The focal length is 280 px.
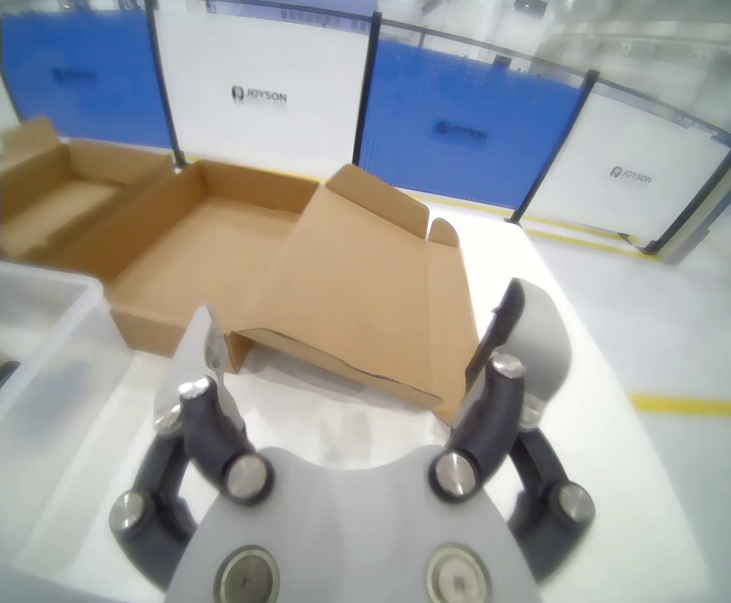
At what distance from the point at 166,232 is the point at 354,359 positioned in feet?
1.163

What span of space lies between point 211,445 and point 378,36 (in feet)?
7.716

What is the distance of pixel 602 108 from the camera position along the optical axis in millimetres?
1923

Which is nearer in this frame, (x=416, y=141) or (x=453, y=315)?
(x=453, y=315)

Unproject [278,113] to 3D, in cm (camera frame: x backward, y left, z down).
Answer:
(-205.5, 62.1, -133.6)

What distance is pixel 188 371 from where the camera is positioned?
0.279 ft

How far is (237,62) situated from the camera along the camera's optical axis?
184.5cm

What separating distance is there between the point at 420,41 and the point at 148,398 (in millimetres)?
2347

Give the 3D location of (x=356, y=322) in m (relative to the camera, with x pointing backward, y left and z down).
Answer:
(-0.299, 0.005, 0.035)

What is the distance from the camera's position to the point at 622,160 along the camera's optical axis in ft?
7.118

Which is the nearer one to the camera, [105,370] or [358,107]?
[105,370]

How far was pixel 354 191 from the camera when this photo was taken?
457 millimetres

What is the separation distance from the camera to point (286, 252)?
0.318 metres

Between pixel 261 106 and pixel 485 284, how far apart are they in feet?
7.548

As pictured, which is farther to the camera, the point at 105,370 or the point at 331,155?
the point at 331,155

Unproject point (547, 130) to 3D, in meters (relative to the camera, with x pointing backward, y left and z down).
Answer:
(-2.057, -1.452, -1.239)

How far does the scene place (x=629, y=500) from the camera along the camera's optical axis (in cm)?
23.9

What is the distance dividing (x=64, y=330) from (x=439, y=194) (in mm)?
2601

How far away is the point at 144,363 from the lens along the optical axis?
0.268m

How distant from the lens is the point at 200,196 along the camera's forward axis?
0.473 meters

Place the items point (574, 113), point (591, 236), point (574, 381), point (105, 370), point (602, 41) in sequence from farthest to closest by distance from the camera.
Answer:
point (591, 236) > point (574, 113) > point (602, 41) > point (574, 381) > point (105, 370)

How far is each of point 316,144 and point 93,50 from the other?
1767 mm

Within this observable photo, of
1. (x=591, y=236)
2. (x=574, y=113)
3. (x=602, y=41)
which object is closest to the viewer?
(x=602, y=41)
